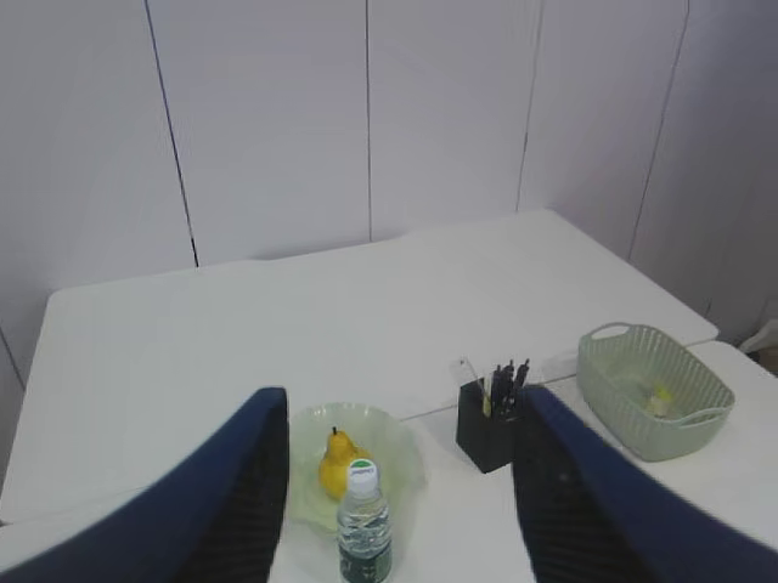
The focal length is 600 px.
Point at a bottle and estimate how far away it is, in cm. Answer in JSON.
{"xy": [362, 510], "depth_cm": 62.2}
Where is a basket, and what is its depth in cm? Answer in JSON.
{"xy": [630, 361], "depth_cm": 99.4}
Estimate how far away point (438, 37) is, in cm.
122.5
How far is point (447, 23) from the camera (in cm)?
121.5
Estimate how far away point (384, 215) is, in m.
1.418
